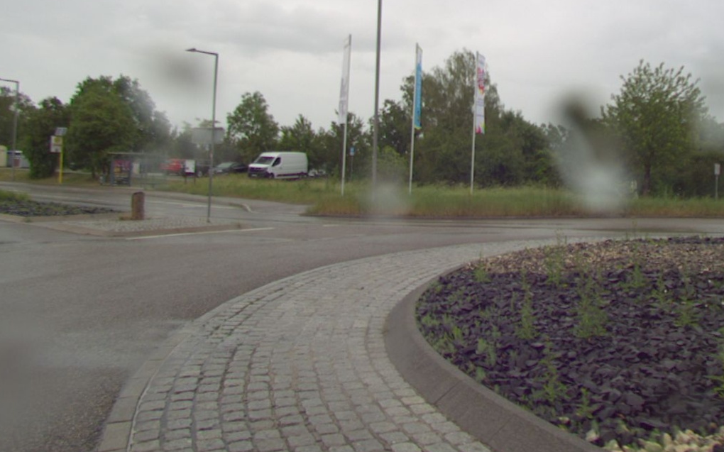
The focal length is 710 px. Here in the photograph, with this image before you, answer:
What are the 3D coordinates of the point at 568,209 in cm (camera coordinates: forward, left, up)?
(2440, -731, 53)

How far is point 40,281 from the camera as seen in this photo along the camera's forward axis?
36.1 ft

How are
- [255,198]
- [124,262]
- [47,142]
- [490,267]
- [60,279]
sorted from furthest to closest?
[47,142]
[255,198]
[124,262]
[60,279]
[490,267]

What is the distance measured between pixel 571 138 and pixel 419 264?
5000 centimetres

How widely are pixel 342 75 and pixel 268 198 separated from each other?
23.4 ft

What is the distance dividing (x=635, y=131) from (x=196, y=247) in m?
23.5

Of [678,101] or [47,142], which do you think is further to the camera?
[47,142]

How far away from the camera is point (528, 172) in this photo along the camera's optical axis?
199 feet

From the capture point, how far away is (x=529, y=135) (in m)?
63.9

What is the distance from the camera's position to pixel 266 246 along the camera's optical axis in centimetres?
1515

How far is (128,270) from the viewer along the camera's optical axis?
1187 centimetres

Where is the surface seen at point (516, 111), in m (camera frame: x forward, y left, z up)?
(65.93, -14.78, 10.65)

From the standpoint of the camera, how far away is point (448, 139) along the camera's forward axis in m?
52.1

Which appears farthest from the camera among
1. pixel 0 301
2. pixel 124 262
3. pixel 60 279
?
pixel 124 262

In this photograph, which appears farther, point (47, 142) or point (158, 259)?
point (47, 142)

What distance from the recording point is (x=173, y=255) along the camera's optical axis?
13993mm

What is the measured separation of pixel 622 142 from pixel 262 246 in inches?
911

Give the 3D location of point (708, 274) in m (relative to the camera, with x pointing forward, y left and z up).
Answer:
(7.93, -4.06, -0.57)

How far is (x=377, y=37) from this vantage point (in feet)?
85.0

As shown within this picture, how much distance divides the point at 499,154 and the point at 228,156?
37180mm

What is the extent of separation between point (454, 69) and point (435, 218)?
1480 inches

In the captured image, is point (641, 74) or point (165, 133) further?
point (165, 133)

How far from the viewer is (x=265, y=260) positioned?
1274 cm
